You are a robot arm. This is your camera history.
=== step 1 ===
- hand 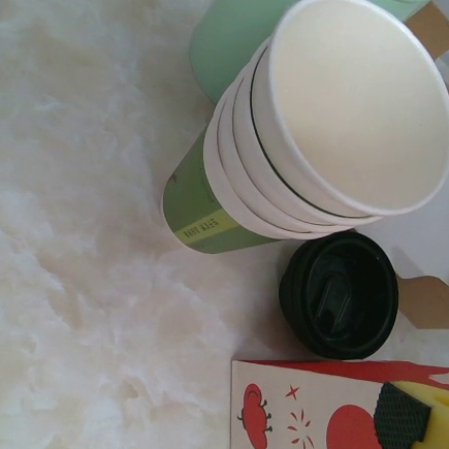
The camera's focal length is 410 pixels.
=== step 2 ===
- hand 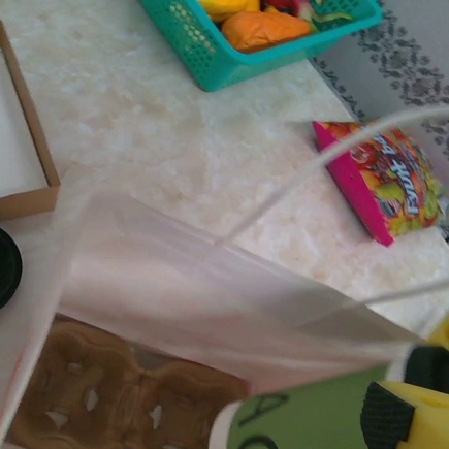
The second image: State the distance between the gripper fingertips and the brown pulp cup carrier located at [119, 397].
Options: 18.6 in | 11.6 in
11.6 in

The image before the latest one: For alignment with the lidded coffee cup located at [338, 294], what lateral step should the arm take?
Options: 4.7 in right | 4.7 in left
4.7 in right

